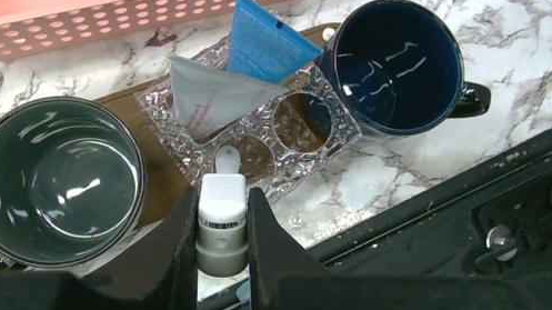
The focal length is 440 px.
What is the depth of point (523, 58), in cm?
42.3
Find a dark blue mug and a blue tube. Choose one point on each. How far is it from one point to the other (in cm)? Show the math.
Dark blue mug: pixel (391, 60), depth ≈ 33.4 cm
Blue tube: pixel (268, 51), depth ≈ 21.3 cm
Gap in the image plane ≈ 10.3 cm
Depth gap = 33.4 - 21.3 = 12.1 cm
Straight-line distance = sqrt(gap in the image plane^2 + depth gap^2) = sqrt(10.3^2 + 12.1^2) = 15.9 cm
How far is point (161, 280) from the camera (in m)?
0.073
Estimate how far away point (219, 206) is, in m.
0.123
